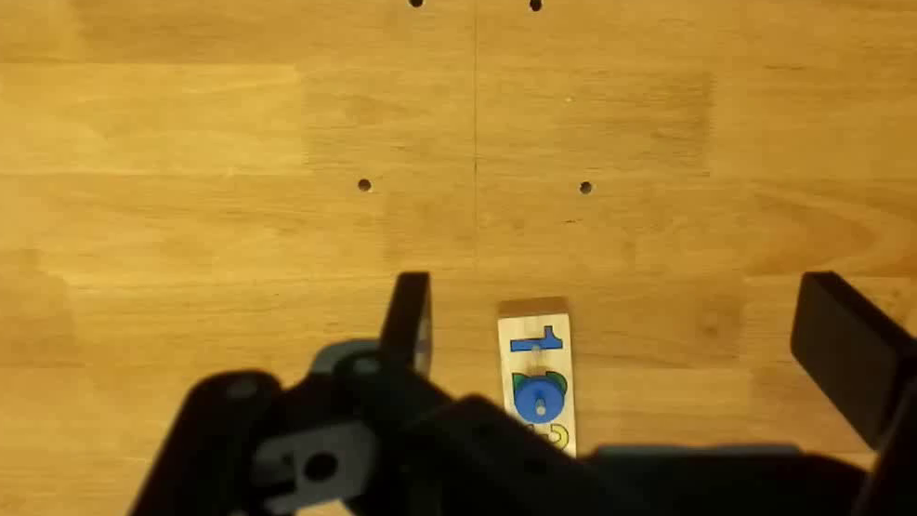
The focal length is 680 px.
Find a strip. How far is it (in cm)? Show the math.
Location: (556, 366)
Edges: (501, 379), (573, 375)
Size in the image = sqrt((573 - 501)^2 + (379 - 375)^2) = 72 px
True size ≈ 5.5 cm
Depth = focal length * true size / size in the image = 680 * 5.5 / 72 = 51.9 cm
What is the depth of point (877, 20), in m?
0.46
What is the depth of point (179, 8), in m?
0.47
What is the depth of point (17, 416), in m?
0.55
